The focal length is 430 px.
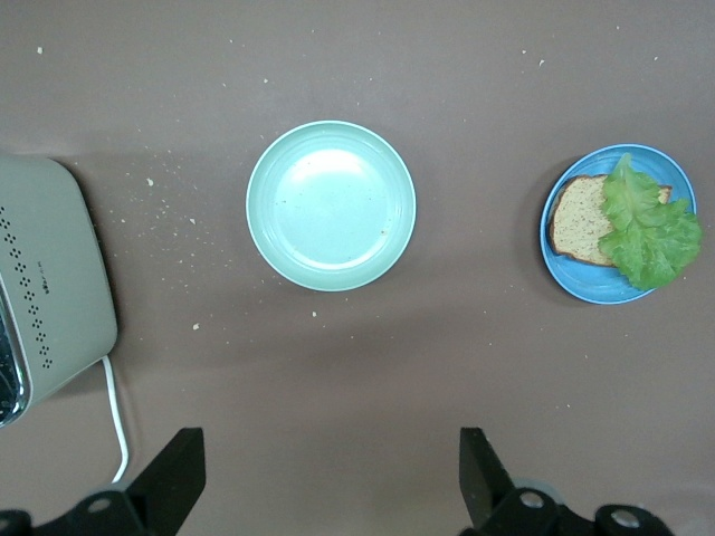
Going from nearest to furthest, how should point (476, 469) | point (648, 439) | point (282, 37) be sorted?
point (476, 469)
point (282, 37)
point (648, 439)

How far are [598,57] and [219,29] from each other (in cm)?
44.4

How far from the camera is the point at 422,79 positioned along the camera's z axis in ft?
1.660

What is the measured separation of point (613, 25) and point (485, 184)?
0.236 meters

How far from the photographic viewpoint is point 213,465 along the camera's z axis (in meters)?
0.588

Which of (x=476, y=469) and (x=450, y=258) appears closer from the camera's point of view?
(x=476, y=469)

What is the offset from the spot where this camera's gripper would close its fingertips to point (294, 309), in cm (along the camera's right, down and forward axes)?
(-7.4, -1.5, 38.7)

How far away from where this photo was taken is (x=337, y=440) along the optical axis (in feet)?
1.939

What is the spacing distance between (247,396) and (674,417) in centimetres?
60.1

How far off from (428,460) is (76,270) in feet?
1.642

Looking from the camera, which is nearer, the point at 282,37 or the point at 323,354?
the point at 282,37

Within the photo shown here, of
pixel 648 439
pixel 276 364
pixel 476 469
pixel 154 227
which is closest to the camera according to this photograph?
pixel 476 469

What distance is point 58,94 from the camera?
1.594 feet

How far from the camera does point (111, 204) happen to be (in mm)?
512

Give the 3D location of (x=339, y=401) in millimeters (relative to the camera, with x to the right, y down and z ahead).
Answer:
(-29, 173, 580)

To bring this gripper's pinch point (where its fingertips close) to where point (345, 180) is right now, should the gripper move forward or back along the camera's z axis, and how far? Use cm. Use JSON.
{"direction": "forward", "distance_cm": 35.4}

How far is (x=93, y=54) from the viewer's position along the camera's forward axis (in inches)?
18.89

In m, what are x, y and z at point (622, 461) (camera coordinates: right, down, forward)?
(0.381, 0.275, 0.624)

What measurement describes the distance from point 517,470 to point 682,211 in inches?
15.98

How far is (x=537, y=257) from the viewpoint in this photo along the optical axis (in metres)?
0.558

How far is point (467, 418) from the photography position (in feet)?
1.954

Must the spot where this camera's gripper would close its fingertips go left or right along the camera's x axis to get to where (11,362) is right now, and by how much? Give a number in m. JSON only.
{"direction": "left", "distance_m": 0.288}

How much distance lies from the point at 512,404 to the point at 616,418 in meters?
0.156

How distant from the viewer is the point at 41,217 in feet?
1.366

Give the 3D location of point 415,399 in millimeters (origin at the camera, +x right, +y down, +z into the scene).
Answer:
(73, 171, 585)

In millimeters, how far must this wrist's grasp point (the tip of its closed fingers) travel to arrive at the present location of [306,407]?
435

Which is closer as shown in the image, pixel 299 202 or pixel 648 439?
pixel 299 202
